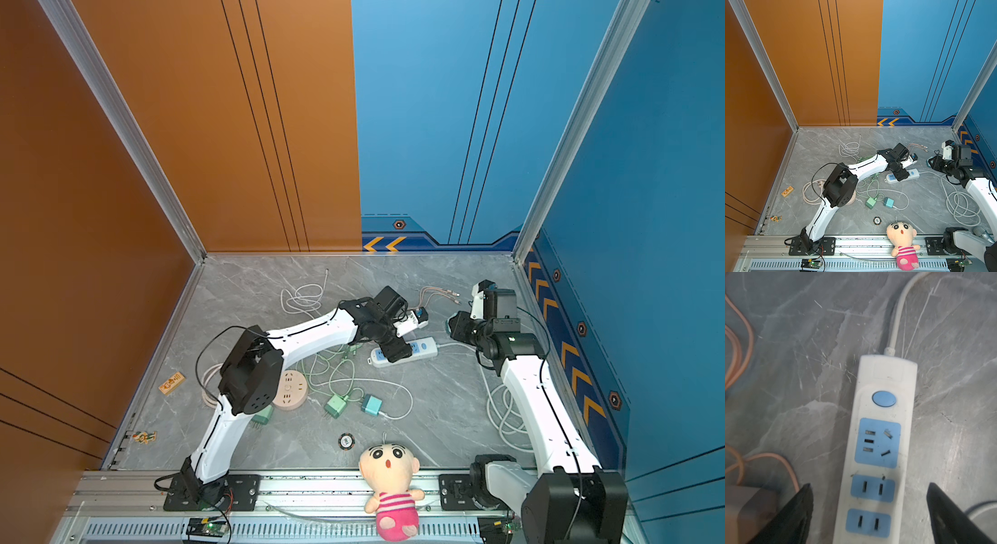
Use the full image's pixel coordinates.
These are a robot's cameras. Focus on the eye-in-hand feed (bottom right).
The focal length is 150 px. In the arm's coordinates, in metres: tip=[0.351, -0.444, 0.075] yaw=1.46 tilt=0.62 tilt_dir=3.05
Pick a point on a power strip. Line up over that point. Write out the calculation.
Power strip: at (879, 458)
Going straight down, the gripper lands at: (872, 478)
Gap right in the image ≈ 0.007 m
Gap up in the image ≈ 0.014 m
Image right, in the arm's axes = (cos(yaw), sin(yaw)) = (cos(1.46), sin(1.46)) = (0.111, 0.994)
Image up, in the arm's axes = (-sin(yaw), cos(yaw)) = (-0.994, 0.111)
Move = gap right × image right + gap up × image up = 0.007 × (0.111, 0.994) + 0.014 × (-0.994, 0.111) = (-0.013, 0.009) m
New position = tip + move = (0.351, -0.444) + (-0.013, 0.009) = (0.338, -0.435) m
Length of the move = √((-0.013)² + 0.009²) = 0.016 m
Already lined up (within 0.02 m)? 0.016 < 0.02, so yes
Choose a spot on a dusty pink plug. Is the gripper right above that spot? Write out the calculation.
Dusty pink plug: at (729, 509)
Going straight down, the gripper lands at: (872, 478)
Gap right in the image ≈ -0.107 m
Gap up in the image ≈ -0.020 m
Image right, in the arm's axes = (cos(yaw), sin(yaw)) = (cos(1.46), sin(1.46)) = (0.111, 0.994)
Image up, in the arm's axes = (-sin(yaw), cos(yaw)) = (-0.994, 0.111)
Move = gap right × image right + gap up × image up = -0.107 × (0.111, 0.994) + (-0.020) × (-0.994, 0.111) = (0.008, -0.109) m
New position = tip + move = (0.351, -0.444) + (0.008, -0.109) = (0.359, -0.553) m
Length of the move = √(0.008² + (-0.109)²) = 0.109 m
Lined up (within 0.02 m)? 0.109 ≥ 0.02, so no
